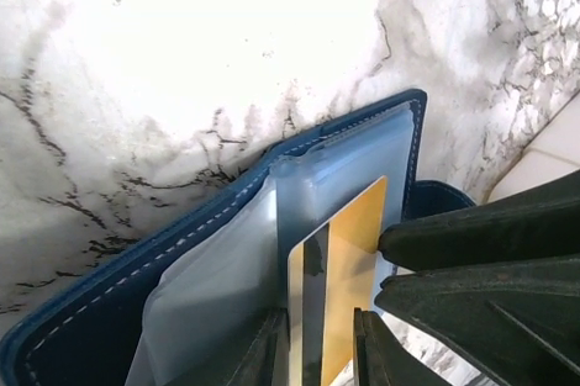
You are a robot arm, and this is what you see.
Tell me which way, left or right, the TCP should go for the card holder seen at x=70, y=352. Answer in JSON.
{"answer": "left"}
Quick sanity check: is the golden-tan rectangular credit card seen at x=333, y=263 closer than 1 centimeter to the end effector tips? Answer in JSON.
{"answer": false}
